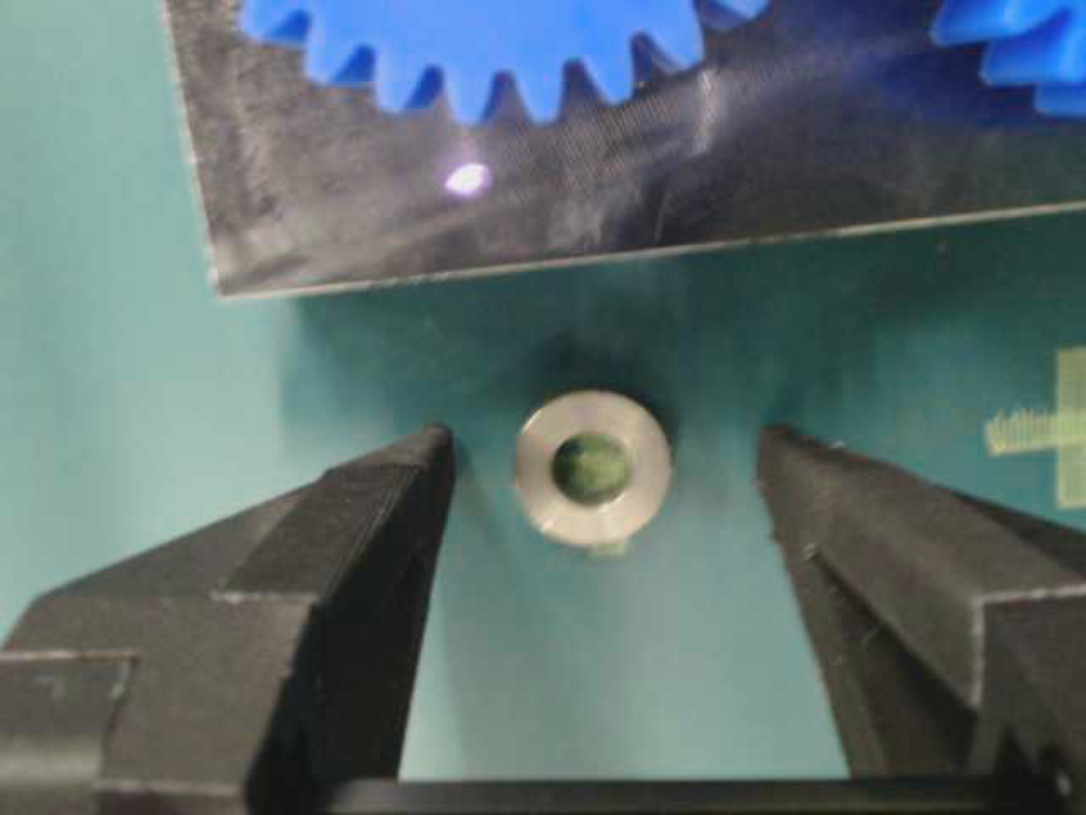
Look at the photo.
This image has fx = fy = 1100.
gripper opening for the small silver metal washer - 1 in
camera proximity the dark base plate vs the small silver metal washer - The dark base plate
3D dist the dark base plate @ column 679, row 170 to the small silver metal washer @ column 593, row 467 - 2 in
